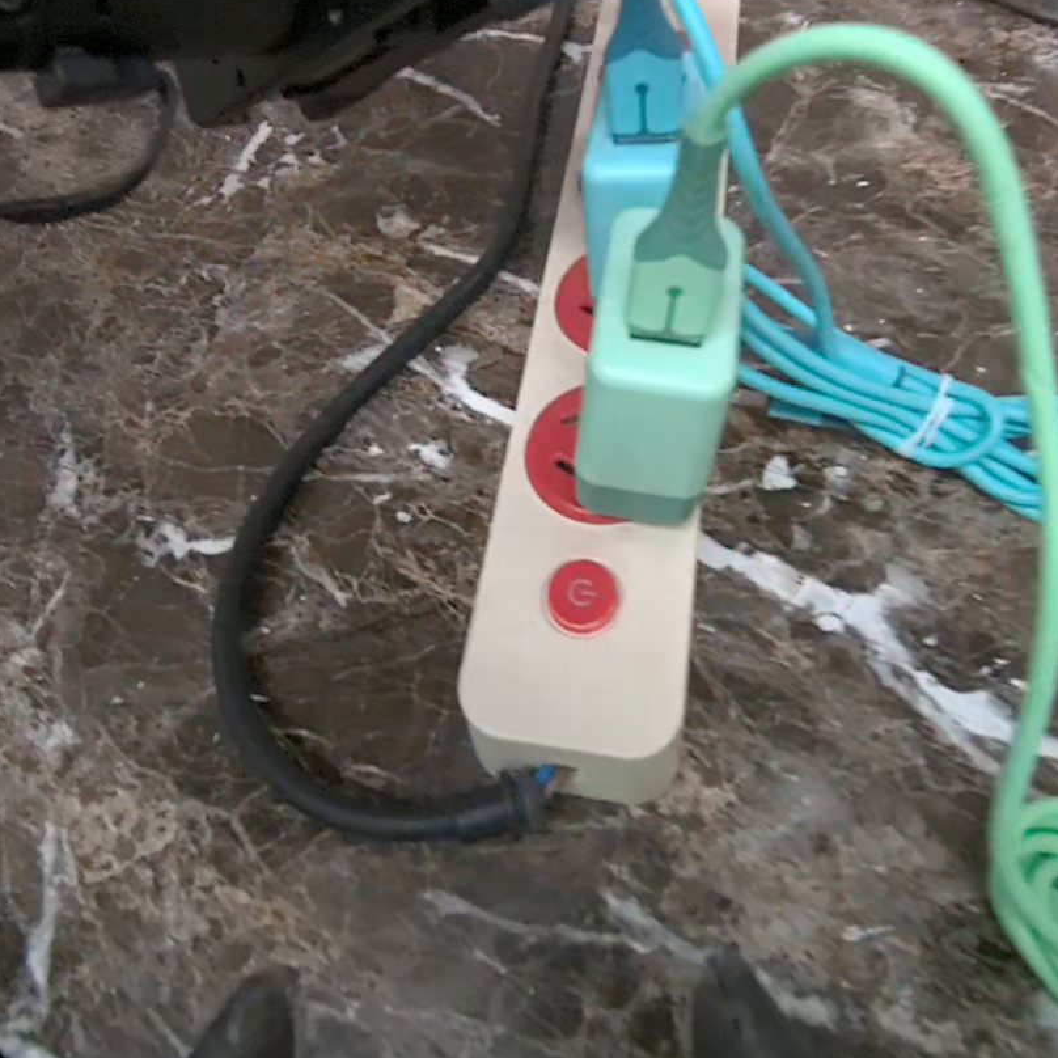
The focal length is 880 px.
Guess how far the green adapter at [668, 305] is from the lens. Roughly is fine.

15 centimeters.

